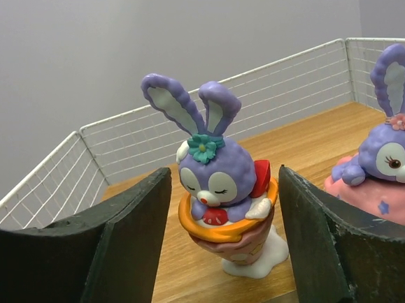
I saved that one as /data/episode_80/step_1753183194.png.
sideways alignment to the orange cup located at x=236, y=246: 6 millimetres right.
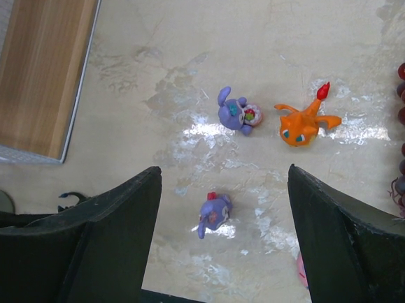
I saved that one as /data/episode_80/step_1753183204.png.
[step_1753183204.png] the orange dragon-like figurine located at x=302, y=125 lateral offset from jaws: 79 millimetres right.
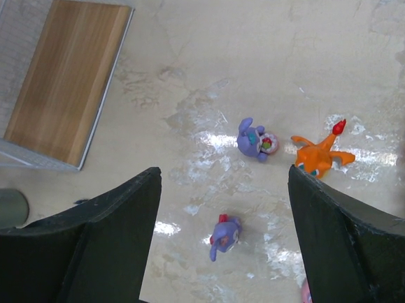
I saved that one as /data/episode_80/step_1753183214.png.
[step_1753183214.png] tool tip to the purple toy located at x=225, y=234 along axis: 27 millimetres.
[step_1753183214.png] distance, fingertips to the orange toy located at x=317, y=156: 173 millimetres.
